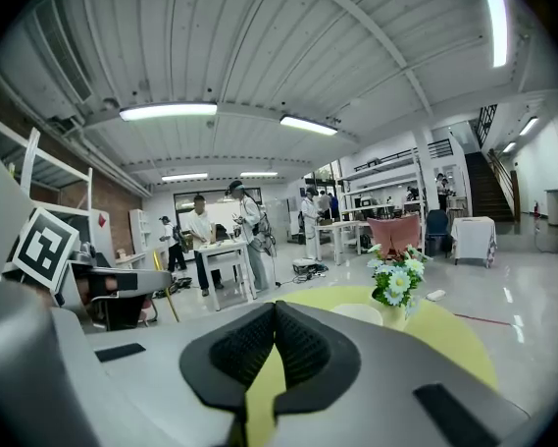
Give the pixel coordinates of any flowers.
<396, 279>
